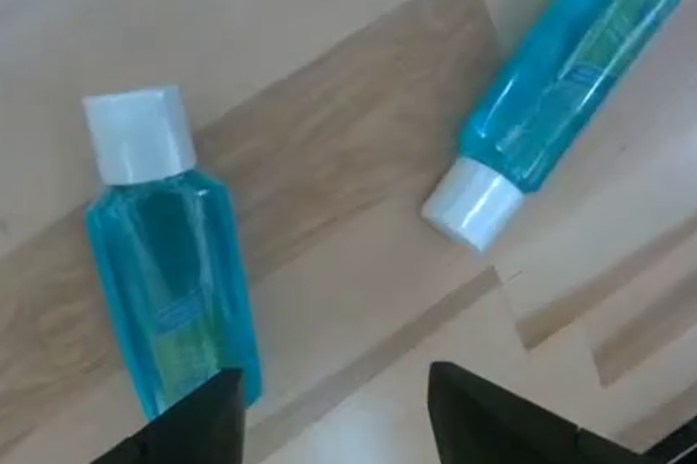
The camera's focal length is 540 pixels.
- the white cap at pixel (x=139, y=121) breadth (centimetres): 2.3
- viewer distance to the small teal tube at pixel (x=597, y=25) (centimetres): 14.5
- estimated depth of the white cap at pixel (x=139, y=121) (centimetres): 12.5
